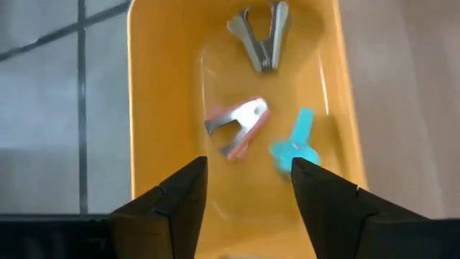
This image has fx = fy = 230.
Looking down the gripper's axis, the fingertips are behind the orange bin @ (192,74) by 128 mm.
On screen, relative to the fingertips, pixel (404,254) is lower.
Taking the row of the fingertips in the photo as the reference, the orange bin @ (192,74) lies above it.
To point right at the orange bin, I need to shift 48 mm left and 31 mm up.
